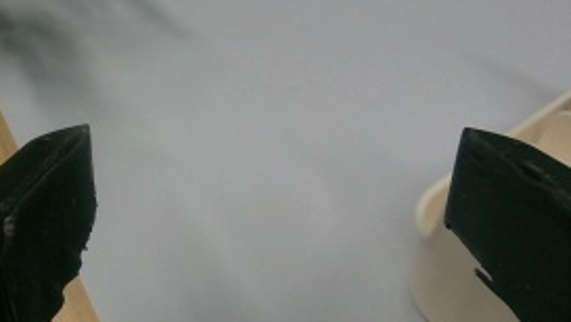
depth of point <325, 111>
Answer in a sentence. Seen from the camera, point <325, 111> lies at a depth of 296 millimeters.
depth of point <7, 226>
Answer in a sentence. Seen from the camera, point <7, 226> lies at a depth of 57 millimeters.
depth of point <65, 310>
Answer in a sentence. Seen from the camera, point <65, 310> lies at a depth of 211 millimeters.
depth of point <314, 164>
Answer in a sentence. Seen from the camera, point <314, 164> lies at a depth of 264 millimeters.
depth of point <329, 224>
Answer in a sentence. Seen from the camera, point <329, 224> lies at a depth of 236 millimeters.
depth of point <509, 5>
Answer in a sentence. Seen from the camera, point <509, 5> lies at a depth of 390 millimeters.
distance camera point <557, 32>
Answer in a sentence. Seen from the camera, point <557, 32> lies at a depth of 361 millimeters.
